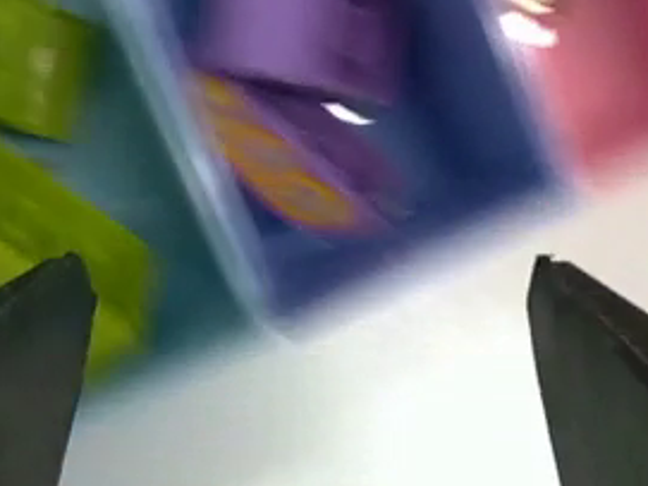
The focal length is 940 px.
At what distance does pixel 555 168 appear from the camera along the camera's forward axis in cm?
20.7

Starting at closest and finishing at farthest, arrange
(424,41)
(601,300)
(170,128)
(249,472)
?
1. (601,300)
2. (170,128)
3. (424,41)
4. (249,472)

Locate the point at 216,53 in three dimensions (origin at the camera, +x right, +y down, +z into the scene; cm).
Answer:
(-2.5, -4.4, 21.3)

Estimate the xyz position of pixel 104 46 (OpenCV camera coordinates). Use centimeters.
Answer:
(-5.8, -5.2, 24.5)

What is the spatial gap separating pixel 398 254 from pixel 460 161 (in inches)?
2.06

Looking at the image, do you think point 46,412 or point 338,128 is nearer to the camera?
point 46,412

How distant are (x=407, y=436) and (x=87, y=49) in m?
0.142

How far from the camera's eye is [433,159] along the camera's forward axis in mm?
264

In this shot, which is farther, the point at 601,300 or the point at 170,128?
the point at 170,128

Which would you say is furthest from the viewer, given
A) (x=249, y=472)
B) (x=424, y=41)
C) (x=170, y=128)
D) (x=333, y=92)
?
(x=249, y=472)

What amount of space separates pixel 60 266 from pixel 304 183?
9.7 cm

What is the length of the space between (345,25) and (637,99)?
4.21 inches

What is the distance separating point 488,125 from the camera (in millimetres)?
231

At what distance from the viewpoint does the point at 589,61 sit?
0.276 meters

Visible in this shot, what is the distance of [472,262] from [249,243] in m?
0.104

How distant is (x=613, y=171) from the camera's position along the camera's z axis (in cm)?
23.4

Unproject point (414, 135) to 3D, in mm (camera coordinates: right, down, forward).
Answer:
(26, -31, 264)

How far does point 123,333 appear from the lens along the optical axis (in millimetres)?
210

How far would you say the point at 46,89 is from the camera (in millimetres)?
225

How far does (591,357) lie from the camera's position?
0.374 feet

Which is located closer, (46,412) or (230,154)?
(46,412)

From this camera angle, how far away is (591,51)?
0.905 feet

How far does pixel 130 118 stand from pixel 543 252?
12.8 cm
